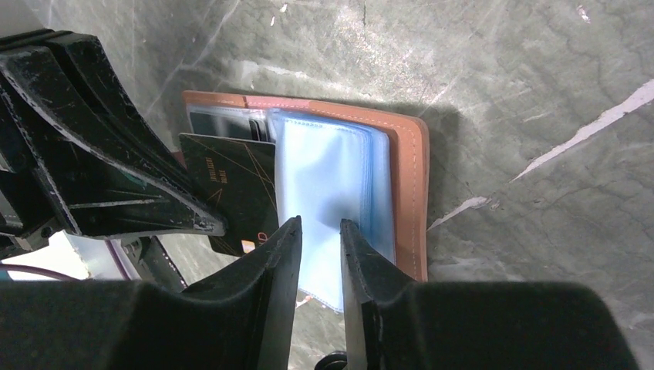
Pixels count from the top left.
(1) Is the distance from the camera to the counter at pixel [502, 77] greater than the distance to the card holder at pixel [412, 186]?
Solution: No.
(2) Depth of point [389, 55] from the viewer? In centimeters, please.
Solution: 11.8
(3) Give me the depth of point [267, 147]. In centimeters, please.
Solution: 16.0
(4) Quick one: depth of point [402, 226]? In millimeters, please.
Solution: 132
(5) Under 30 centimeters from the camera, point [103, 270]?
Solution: No.
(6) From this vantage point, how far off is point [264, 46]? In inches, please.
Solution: 6.1
